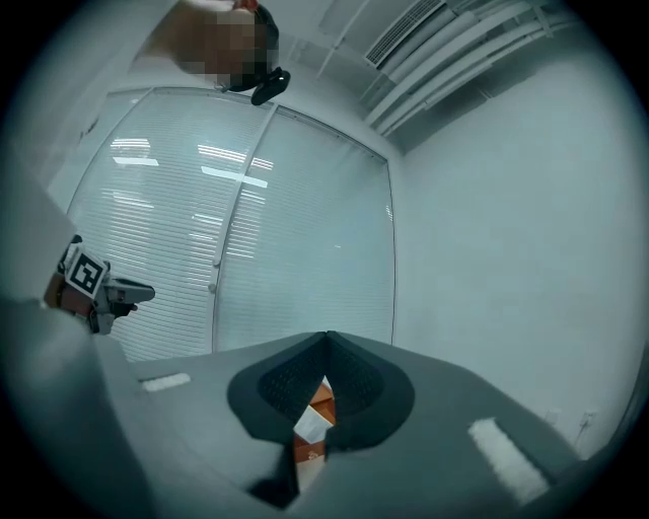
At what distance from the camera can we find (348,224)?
34.01 inches

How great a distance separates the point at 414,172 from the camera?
1.019m

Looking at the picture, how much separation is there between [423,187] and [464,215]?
0.408 metres

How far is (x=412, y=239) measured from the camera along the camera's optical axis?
0.961 m

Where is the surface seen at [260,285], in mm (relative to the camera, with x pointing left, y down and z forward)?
(282, 120, 625)

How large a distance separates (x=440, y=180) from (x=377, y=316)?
94.6 centimetres

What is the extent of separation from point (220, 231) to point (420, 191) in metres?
1.242

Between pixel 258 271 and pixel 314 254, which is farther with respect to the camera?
pixel 314 254

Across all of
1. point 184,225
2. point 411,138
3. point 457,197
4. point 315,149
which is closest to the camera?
point 184,225

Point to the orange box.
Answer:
[320, 400]

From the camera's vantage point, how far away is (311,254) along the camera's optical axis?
0.744 m

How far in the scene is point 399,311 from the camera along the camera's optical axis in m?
0.876

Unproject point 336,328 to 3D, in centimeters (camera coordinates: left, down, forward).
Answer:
(-5.3, 36.0, 73.0)

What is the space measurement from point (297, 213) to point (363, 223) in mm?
408

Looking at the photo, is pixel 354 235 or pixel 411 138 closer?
pixel 354 235

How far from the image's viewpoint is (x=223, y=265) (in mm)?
574

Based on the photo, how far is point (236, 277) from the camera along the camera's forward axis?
1.942 feet

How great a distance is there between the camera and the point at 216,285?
0.541 metres
